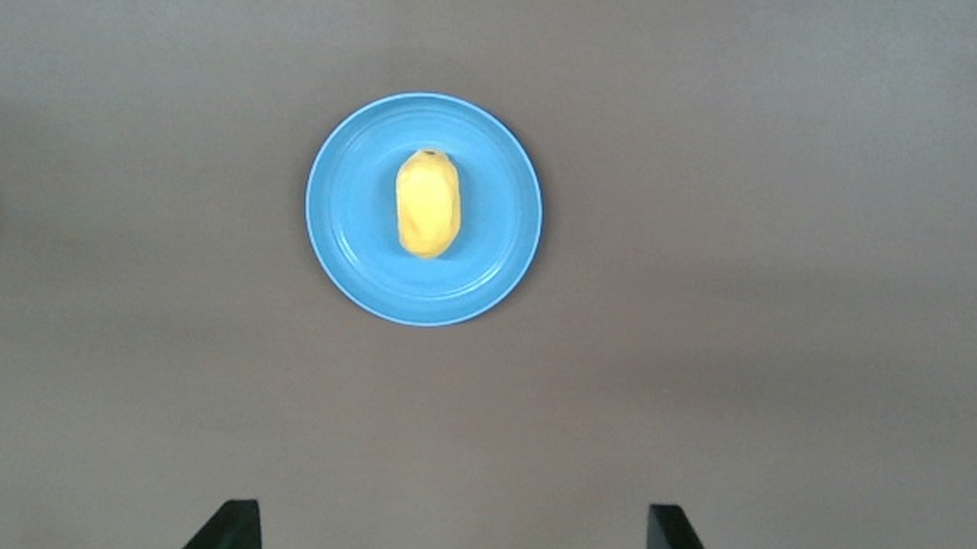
Q: fingertip offset to the plate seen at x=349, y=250 in gripper frame? Measure in cm. Number only. Count right and up and forward as positive. (-12.0, 3.7, 41.7)
need to line the fingers up with the potato, which way, left or right? left
Where does the potato lie vertically with respect to the gripper's line of approach, according to the wrist camera? Measure in cm. Number only. Use signs: + is up. 8.1
In gripper-forward terms, how far away is the potato from the tips? Measure in cm. Number only. 36.4
